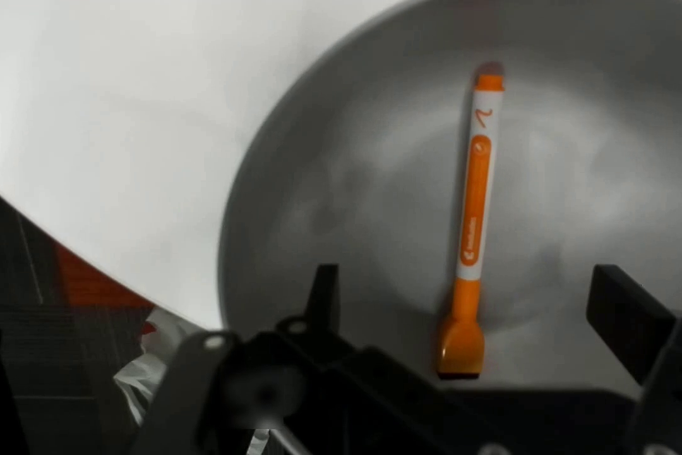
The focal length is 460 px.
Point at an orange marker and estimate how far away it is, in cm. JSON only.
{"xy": [477, 196], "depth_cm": 16.7}
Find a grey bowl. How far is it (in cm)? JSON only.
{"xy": [284, 208], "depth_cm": 14.3}
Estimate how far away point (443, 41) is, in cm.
14.2
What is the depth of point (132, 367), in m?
0.74
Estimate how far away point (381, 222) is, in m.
0.18
